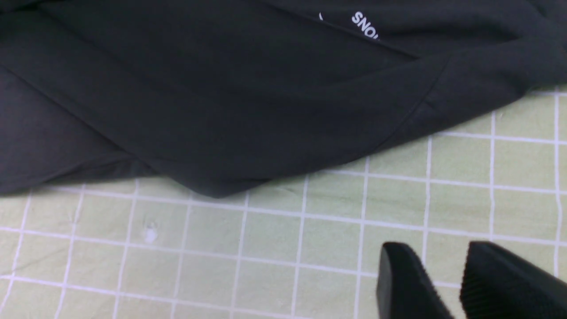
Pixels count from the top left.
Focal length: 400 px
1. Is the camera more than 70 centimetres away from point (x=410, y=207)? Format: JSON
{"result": false}
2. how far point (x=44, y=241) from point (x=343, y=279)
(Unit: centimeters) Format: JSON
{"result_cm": 25.9}
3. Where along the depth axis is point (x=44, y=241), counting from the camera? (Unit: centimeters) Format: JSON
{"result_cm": 35.1}
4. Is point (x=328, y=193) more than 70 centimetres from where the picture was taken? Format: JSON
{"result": false}
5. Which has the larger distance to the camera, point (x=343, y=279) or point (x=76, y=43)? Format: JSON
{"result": "point (x=76, y=43)"}
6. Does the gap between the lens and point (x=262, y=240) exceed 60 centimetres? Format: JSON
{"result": false}
